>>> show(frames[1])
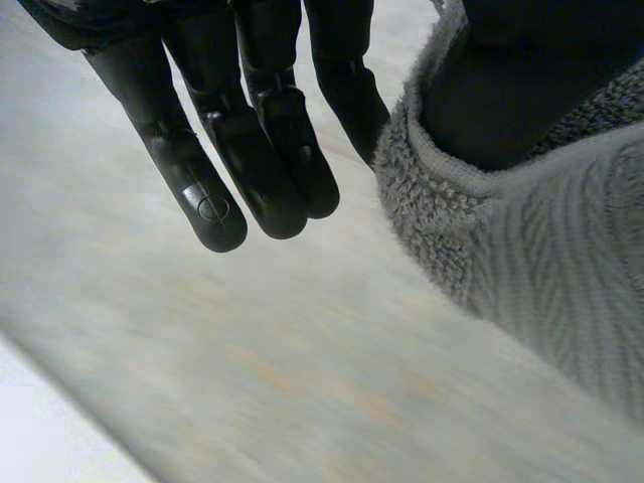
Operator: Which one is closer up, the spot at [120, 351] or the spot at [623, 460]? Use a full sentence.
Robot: When the spot at [120, 351] and the spot at [623, 460] are compared by distance to the camera, the closer is the spot at [623, 460].
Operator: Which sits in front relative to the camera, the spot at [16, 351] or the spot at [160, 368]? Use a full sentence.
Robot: Depth-wise, of the spot at [16, 351] and the spot at [160, 368], the nearer is the spot at [160, 368].
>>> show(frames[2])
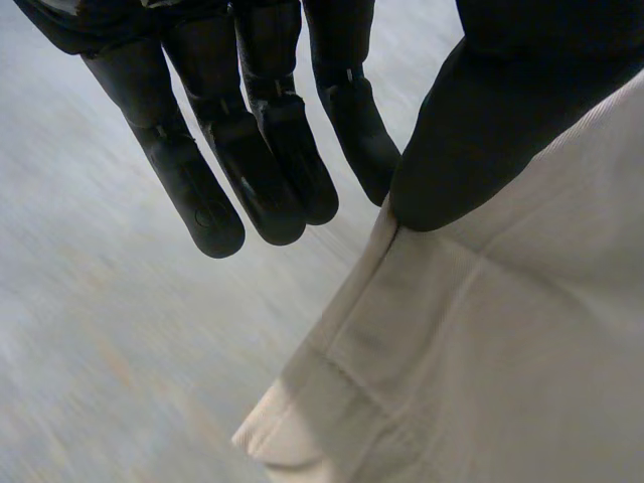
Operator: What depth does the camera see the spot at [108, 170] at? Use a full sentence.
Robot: The camera is separated from the spot at [108, 170] by 0.706 m.
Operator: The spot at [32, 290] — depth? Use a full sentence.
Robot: The spot at [32, 290] appears at a camera distance of 0.633 m.
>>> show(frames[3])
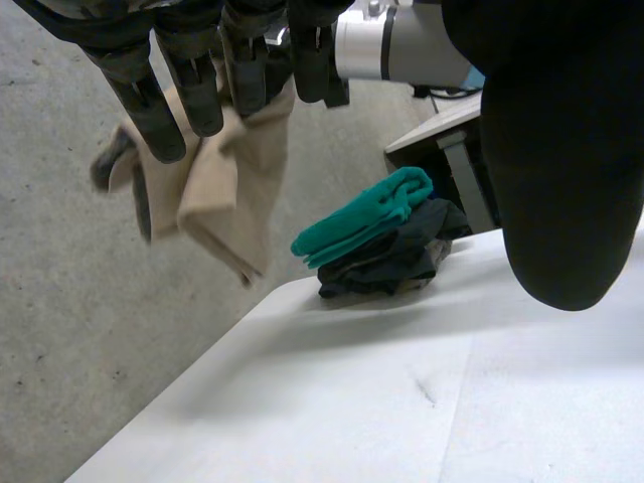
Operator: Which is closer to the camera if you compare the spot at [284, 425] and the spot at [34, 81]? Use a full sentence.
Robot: Between the spot at [284, 425] and the spot at [34, 81], the lens is nearest to the spot at [284, 425].
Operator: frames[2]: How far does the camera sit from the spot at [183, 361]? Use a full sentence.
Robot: In camera coordinates, the spot at [183, 361] has a depth of 0.564 m.
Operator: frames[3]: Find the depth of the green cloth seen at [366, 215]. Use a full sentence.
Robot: The distance between the lens and the green cloth seen at [366, 215] is 0.585 m.
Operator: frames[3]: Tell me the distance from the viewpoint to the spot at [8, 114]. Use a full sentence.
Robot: The range from the camera to the spot at [8, 114] is 0.610 m.
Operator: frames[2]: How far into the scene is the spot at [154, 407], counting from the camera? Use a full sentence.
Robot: In camera coordinates, the spot at [154, 407] has a depth of 0.542 m.
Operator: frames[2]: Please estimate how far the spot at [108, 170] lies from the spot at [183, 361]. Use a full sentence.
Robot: As the crow flies, the spot at [108, 170] to the spot at [183, 361] is 0.382 m.
